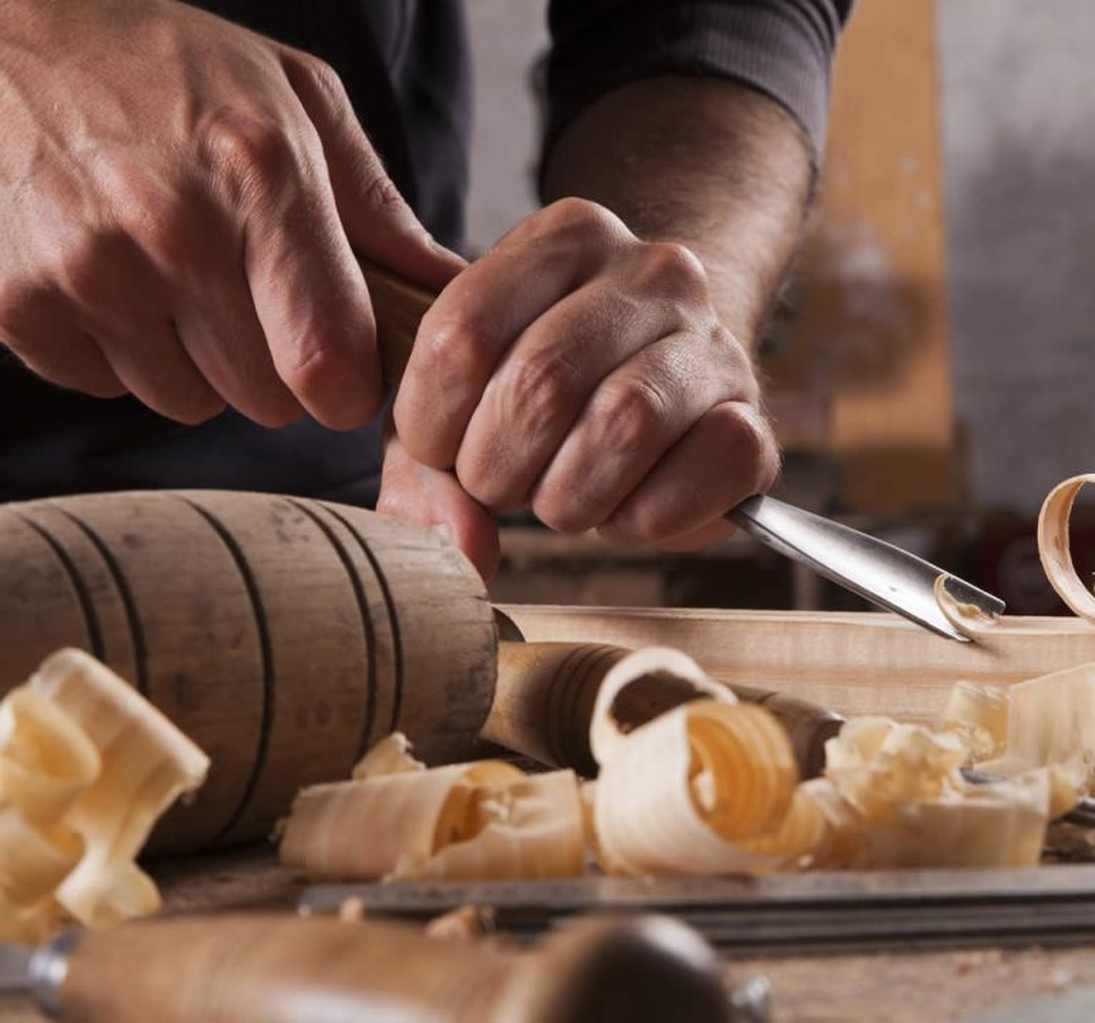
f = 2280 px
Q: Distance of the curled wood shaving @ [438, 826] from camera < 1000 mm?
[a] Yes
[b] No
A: a
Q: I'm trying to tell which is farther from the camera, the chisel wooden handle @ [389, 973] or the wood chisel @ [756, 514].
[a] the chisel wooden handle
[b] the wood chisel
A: b
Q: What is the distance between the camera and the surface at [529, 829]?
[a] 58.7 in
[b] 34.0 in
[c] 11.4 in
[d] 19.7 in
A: d
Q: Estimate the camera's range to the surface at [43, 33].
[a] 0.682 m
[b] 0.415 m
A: a
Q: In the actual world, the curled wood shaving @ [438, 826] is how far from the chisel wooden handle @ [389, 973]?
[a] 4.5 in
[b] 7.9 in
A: a
